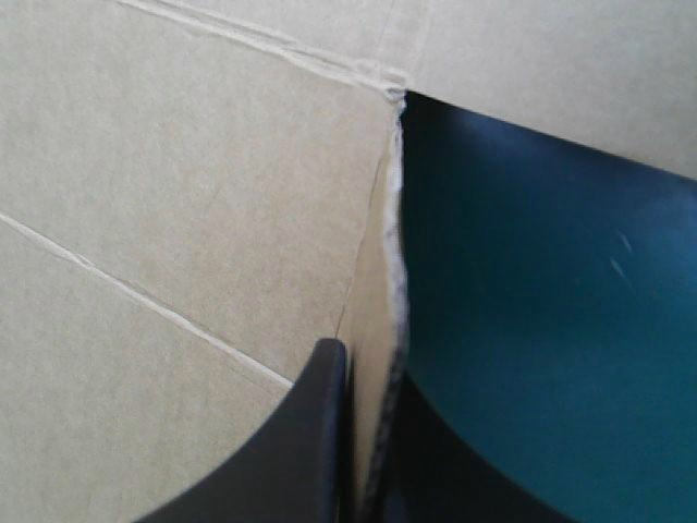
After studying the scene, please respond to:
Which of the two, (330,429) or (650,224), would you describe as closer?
(330,429)

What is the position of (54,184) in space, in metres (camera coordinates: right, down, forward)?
(-0.120, -0.021, 0.223)

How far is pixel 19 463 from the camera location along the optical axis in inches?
10.44

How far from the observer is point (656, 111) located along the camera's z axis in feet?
0.436

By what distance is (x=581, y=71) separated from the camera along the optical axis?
13.8 cm

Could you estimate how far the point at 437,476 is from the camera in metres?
0.070

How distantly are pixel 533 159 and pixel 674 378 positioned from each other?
68 mm

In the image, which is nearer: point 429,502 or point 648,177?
point 429,502

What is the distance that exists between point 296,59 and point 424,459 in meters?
0.132

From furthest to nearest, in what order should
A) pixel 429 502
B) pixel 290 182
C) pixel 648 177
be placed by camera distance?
pixel 290 182
pixel 648 177
pixel 429 502

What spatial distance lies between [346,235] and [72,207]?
0.123 m

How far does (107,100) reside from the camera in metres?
0.204

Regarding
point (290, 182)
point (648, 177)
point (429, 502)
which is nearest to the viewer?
point (429, 502)

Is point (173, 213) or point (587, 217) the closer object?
point (587, 217)

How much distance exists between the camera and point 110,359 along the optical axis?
8.95 inches

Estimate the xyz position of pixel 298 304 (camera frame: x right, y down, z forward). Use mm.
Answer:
(-17, 24, 185)

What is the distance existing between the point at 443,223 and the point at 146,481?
6.76 inches

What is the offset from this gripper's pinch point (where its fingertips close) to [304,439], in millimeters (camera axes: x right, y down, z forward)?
(-8, -3, -44)

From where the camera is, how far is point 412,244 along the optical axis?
0.164m

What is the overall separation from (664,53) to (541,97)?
0.029 metres

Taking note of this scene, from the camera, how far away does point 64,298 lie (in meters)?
0.233

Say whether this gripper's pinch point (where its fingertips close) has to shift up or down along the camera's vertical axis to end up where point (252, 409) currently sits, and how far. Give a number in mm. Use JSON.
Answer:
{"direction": "down", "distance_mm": 33}

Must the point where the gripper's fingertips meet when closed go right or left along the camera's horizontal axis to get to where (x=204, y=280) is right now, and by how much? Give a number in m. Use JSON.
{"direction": "left", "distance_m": 0.054}

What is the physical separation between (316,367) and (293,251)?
0.084 meters

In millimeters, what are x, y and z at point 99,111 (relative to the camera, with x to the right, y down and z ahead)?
(-94, -47, 207)

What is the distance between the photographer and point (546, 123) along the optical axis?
143mm

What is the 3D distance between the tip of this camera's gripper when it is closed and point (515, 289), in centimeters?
5.9
